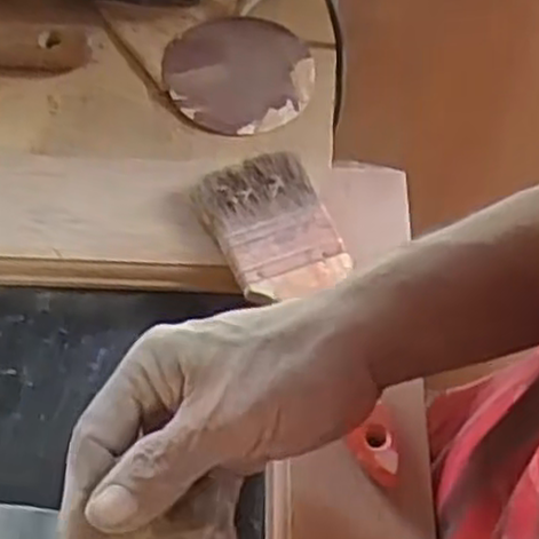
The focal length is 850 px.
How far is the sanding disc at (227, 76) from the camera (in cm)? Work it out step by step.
Opposite edges: (160, 74), (314, 74)
True size ≈ 10.1 cm
Apparent size = 314 − 160 = 154 px
Depth = focal length × true size ÷ apparent size = 850 × 10.1 ÷ 154 = 55.7 cm
